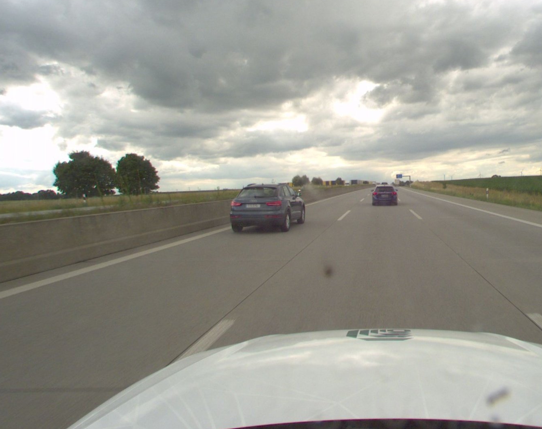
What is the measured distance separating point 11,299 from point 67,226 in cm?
288

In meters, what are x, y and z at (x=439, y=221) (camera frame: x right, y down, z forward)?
(6.60, 0.33, 14.31)

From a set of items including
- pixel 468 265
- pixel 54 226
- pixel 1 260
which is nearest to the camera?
pixel 468 265

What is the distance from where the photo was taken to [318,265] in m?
7.44

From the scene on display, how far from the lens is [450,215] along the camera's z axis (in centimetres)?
1692

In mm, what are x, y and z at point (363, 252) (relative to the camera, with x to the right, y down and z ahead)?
(2082, 850, 8496)

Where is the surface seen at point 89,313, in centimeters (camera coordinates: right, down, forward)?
(-204, 114, 558)

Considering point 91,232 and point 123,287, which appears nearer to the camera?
point 123,287

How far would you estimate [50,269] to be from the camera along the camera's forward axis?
8.66m

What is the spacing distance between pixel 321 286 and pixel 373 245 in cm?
379

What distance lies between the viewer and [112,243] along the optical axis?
409 inches

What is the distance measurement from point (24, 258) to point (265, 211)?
15.7ft

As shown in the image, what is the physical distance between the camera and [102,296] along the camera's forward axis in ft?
20.9

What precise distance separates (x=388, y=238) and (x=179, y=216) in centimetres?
662

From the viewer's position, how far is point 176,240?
12.0 meters

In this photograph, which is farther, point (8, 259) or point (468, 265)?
point (8, 259)

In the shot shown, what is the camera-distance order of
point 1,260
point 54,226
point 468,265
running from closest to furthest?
point 468,265, point 1,260, point 54,226

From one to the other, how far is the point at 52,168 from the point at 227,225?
53396 millimetres

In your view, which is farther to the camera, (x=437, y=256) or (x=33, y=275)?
(x=33, y=275)

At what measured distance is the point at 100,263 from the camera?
902cm

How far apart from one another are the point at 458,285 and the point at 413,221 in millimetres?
9876

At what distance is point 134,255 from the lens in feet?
32.6

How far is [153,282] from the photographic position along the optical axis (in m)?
7.08
